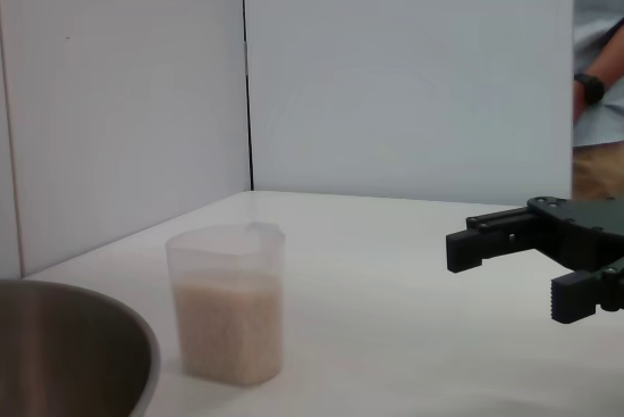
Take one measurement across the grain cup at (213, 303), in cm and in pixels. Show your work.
Physical size ≈ 5.9 cm
Edge pixels: (175, 303), (281, 303)
Size in pixels = 281 - 175 = 106 px
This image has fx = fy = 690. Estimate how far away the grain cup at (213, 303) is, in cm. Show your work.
Distance from the camera = focal length × physical size / size in pixels = 690 × 5.9 / 106 = 38.4 cm
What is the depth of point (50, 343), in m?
0.328
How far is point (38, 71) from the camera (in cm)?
61.7
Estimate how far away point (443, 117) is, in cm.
81.3
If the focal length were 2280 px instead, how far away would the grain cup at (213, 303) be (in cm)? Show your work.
Distance from the camera = focal length × physical size / size in pixels = 2280 × 5.9 / 106 = 126.9 cm
